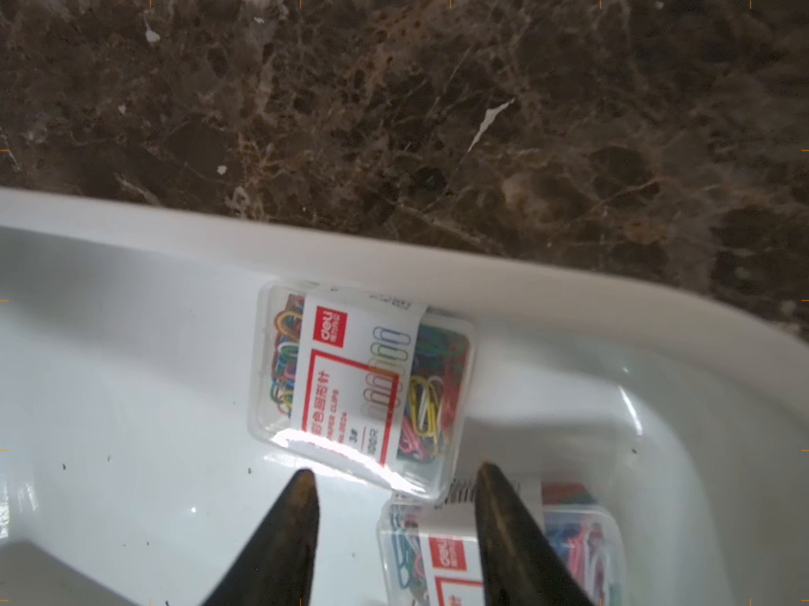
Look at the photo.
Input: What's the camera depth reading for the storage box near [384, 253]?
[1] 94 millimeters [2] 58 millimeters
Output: 2
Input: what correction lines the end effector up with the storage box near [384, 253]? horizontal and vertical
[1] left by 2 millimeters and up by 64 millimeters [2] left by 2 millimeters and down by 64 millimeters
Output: 1
